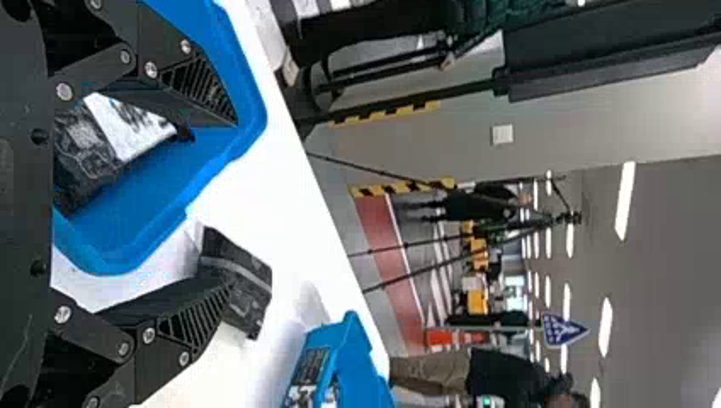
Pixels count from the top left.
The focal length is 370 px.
The camera is separated from the spot at pixel (x=431, y=300) by 572 cm.
The spot at pixel (x=461, y=114) lies at roughly 241 cm from the camera.
Along the camera's viewing axis, the spot at pixel (x=393, y=216) is 407 cm out.
Depth comparison of the spot at pixel (x=592, y=276) and the spot at pixel (x=657, y=143): the farther is the spot at pixel (x=592, y=276).
The distance from the spot at pixel (x=657, y=143) to the spot at pixel (x=393, y=216) is 240 cm.
The spot at pixel (x=330, y=128) lies at roughly 269 cm from the camera.
The depth of the spot at pixel (x=393, y=186) is 286 cm.
